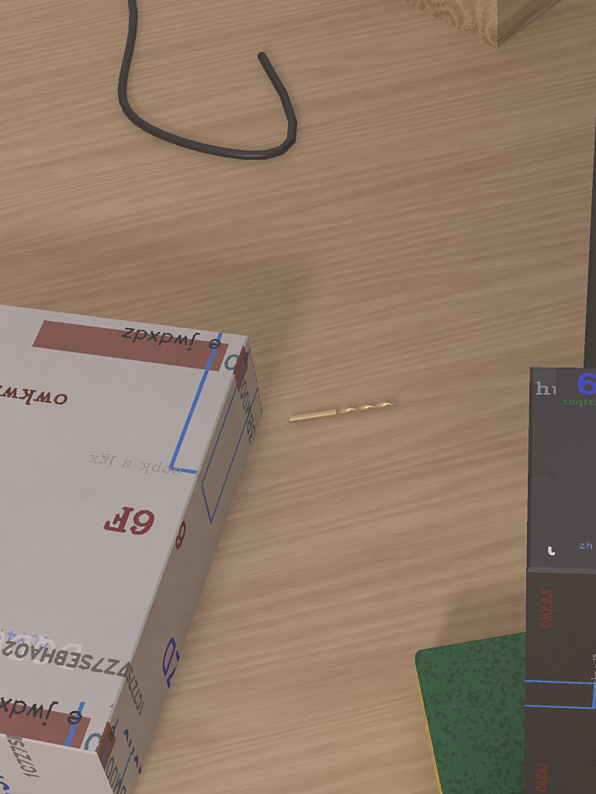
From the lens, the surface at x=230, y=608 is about six hundred ninety-one millimetres away.
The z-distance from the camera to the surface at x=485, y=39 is nine hundred seven millimetres.
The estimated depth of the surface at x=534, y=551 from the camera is three hundred forty-three millimetres.
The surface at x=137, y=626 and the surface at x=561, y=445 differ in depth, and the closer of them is the surface at x=561, y=445.
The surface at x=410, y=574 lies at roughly six hundred ninety-three millimetres from the camera.
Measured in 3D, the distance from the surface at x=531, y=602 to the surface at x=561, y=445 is thirty-five millimetres.
